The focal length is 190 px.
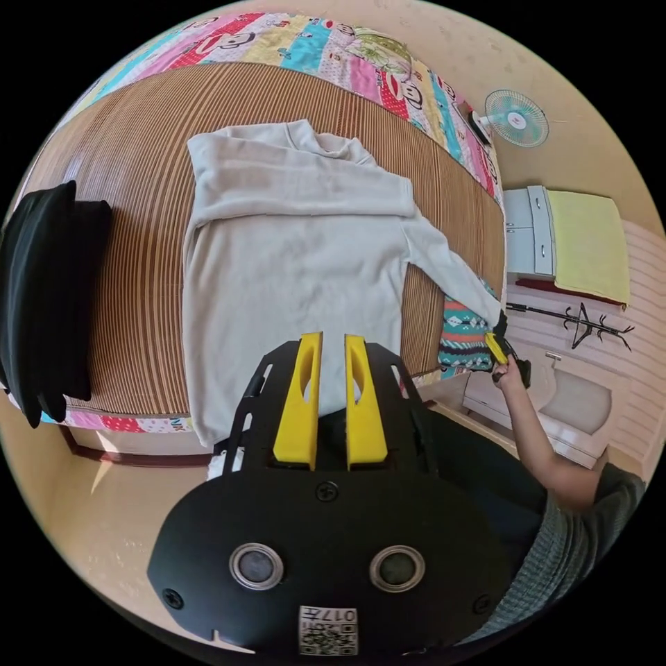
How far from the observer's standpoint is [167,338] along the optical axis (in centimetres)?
23.6

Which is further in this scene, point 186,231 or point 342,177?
point 342,177

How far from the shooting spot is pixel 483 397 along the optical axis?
1.945 m

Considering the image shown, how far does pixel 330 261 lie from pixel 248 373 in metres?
0.245

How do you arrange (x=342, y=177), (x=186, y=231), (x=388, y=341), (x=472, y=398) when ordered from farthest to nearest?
(x=472, y=398) → (x=388, y=341) → (x=342, y=177) → (x=186, y=231)

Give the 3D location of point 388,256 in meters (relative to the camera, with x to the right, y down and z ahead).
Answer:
(0.106, -0.172, 0.377)

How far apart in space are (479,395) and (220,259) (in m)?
2.763

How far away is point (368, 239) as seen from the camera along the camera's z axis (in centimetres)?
35.0

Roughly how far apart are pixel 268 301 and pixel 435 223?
1.646 ft

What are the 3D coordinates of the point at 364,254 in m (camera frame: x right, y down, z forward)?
(0.052, -0.164, 0.356)

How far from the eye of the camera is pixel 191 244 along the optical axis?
22.2 centimetres

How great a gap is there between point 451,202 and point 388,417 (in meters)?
0.712

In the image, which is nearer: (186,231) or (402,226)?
(186,231)

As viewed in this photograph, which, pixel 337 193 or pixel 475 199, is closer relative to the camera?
pixel 337 193

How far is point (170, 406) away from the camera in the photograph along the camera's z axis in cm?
25.1

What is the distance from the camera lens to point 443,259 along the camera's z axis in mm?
433

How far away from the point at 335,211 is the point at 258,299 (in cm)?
20.8

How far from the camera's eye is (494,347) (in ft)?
1.711

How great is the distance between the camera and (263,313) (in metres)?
0.302

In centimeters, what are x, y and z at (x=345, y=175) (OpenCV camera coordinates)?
(1.4, -31.6, 29.7)

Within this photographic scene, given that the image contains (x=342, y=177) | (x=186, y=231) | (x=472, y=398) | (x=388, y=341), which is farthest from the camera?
(x=472, y=398)

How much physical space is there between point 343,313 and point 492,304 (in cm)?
55.2

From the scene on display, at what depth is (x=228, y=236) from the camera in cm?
24.7
